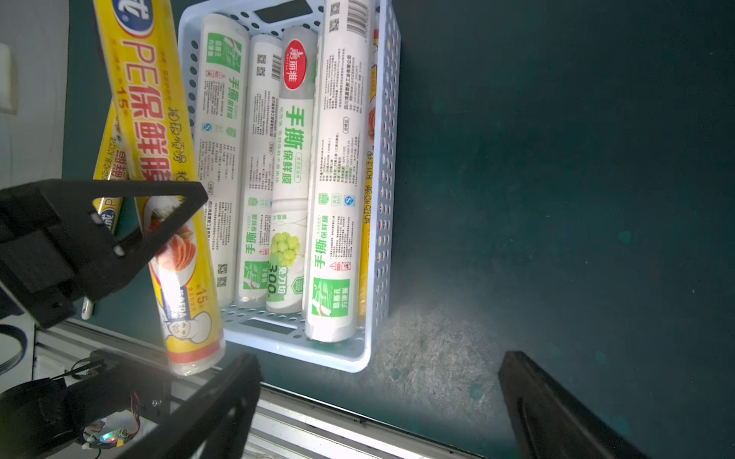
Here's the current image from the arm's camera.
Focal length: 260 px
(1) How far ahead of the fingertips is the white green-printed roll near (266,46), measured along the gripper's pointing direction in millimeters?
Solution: 290 millimeters
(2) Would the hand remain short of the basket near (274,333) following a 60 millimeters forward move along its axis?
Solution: yes
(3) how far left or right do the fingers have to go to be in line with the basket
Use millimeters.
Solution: left 99 millimeters
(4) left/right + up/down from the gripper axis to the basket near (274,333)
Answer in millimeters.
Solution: left 99 millimeters / down 118 millimeters
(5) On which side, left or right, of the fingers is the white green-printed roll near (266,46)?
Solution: left
